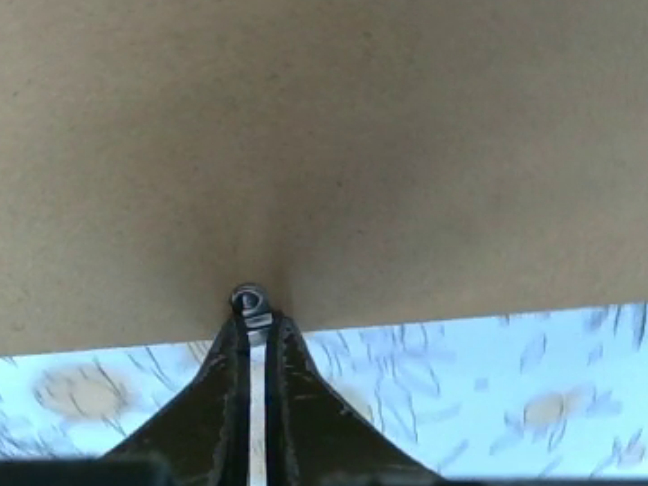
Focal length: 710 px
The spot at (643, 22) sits 0.129 m from the camera.
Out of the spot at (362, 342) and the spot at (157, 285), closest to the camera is the spot at (157, 285).
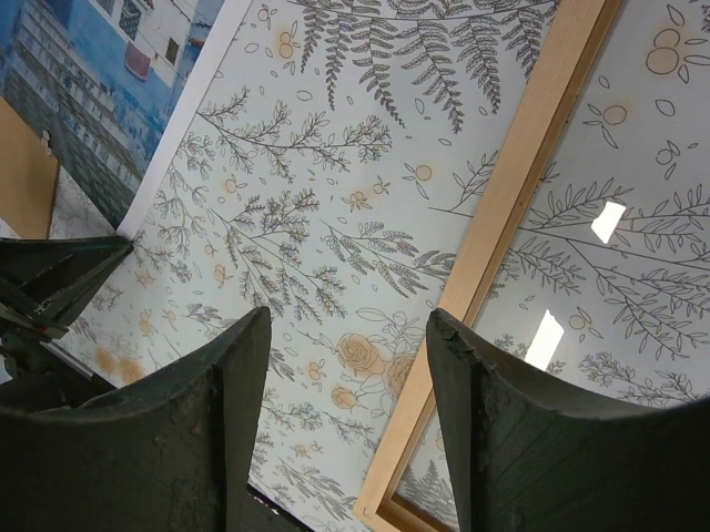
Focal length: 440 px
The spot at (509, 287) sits 0.224 m from the camera.
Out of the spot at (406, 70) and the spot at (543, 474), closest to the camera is the spot at (543, 474).
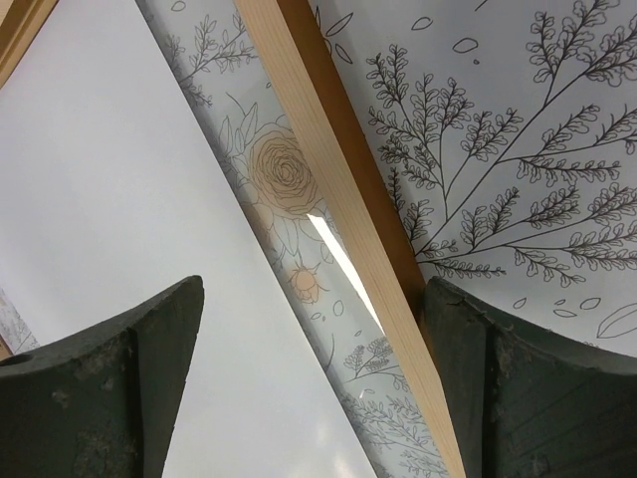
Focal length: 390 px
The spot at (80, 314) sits 0.336 m from the camera.
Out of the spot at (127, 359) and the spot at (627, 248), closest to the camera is the spot at (127, 359).
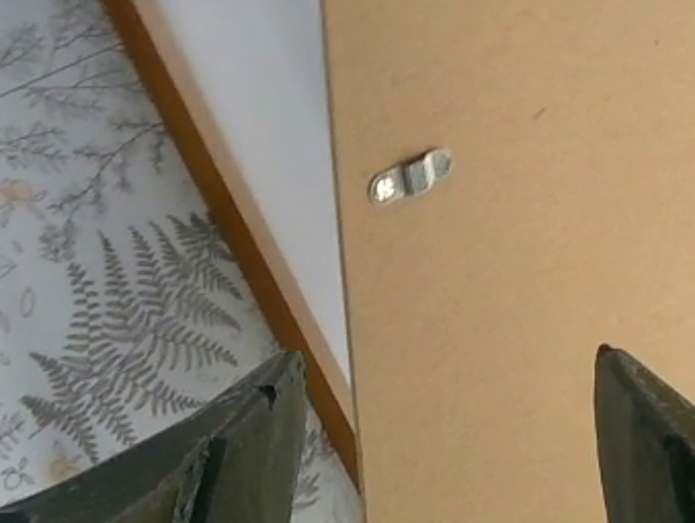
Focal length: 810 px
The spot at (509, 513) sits 0.238 m from the camera.
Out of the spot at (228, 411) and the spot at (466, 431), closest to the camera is the spot at (228, 411).
